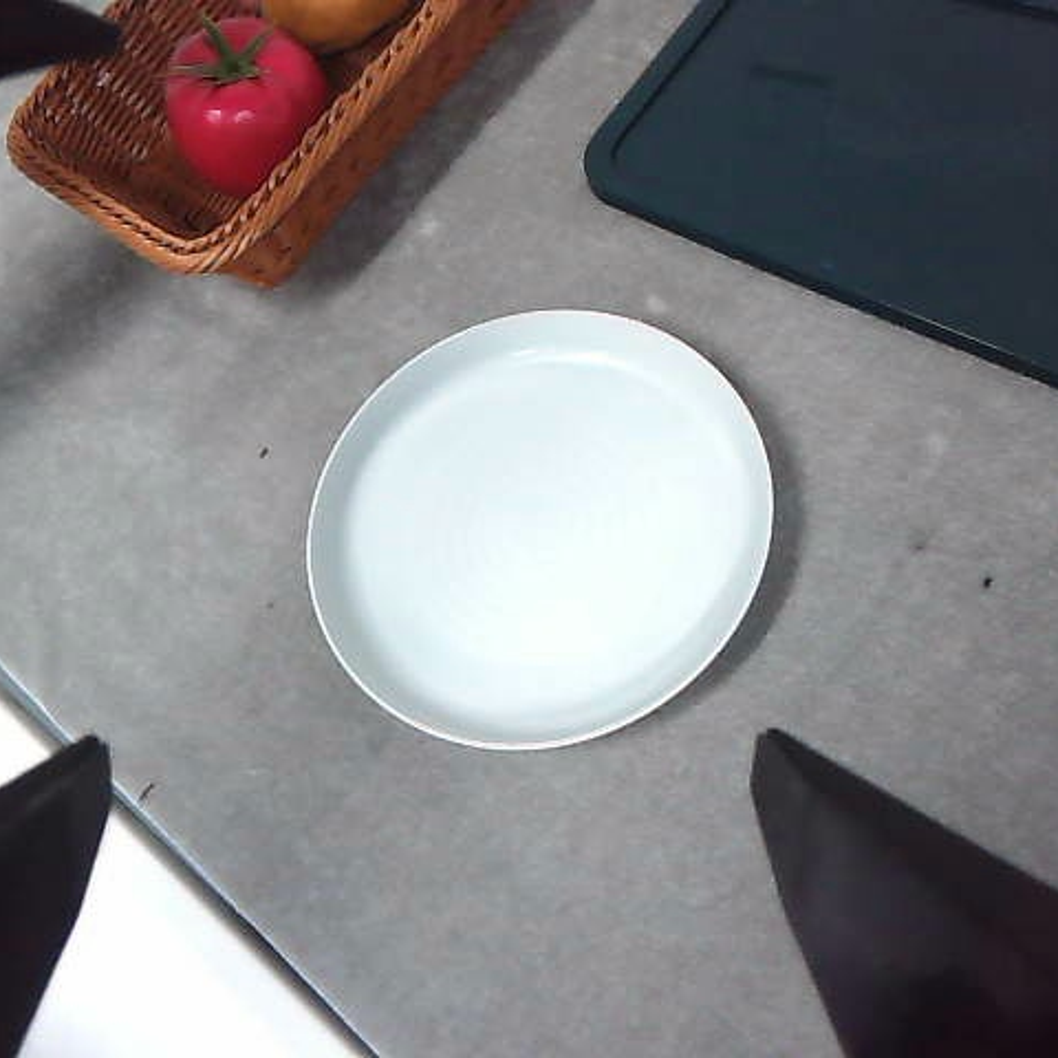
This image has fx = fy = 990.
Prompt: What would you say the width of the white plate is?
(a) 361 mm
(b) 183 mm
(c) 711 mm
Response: b

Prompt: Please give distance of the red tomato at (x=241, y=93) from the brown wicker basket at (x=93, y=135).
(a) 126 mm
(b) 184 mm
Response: a

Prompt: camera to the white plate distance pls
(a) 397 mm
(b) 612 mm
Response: a

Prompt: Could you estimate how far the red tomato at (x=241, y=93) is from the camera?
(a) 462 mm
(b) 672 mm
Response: a

